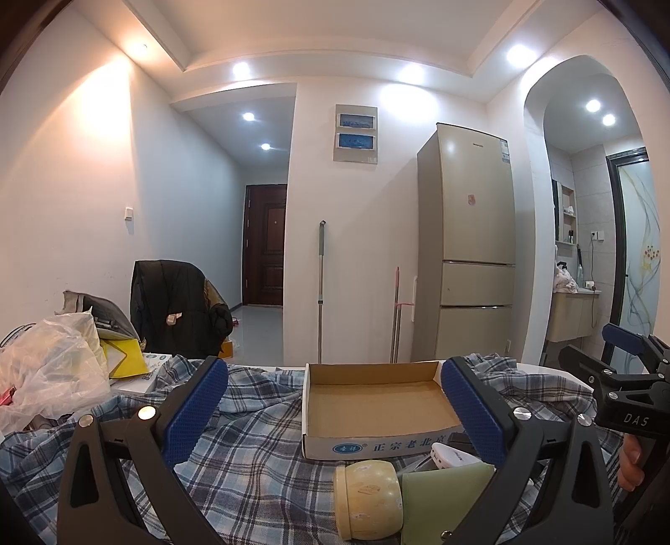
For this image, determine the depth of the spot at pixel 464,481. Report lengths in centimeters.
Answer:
~13 cm
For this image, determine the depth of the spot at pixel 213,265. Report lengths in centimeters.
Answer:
~325 cm
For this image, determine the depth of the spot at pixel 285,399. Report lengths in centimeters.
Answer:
~36 cm
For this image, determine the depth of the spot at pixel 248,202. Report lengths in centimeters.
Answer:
~430 cm
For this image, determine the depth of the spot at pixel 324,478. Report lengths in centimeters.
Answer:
~21 cm
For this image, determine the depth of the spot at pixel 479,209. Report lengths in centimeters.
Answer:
~126 cm
